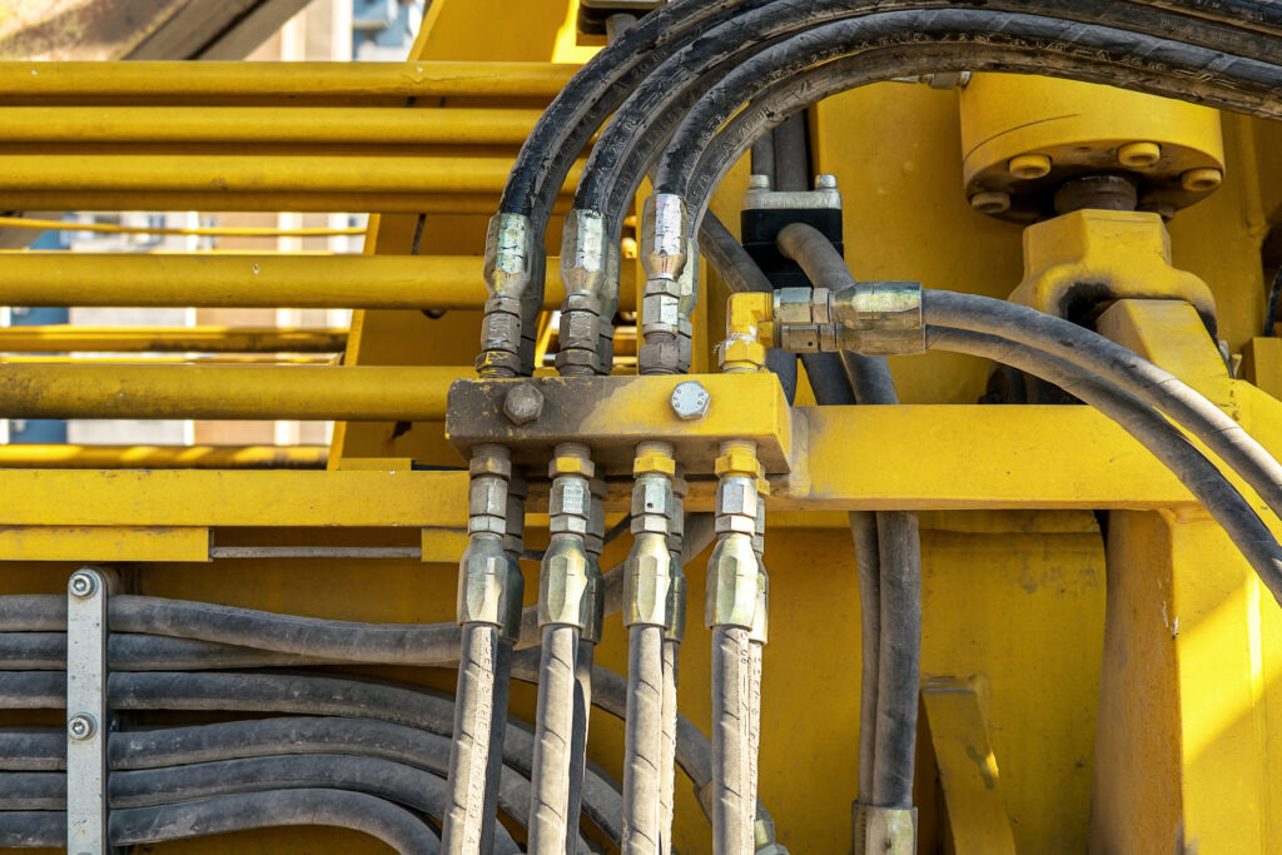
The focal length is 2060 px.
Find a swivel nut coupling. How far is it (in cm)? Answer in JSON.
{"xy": [650, 538], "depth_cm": 146.8}
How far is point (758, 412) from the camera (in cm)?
148.4
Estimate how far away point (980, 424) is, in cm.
162.8
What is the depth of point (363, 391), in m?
1.831
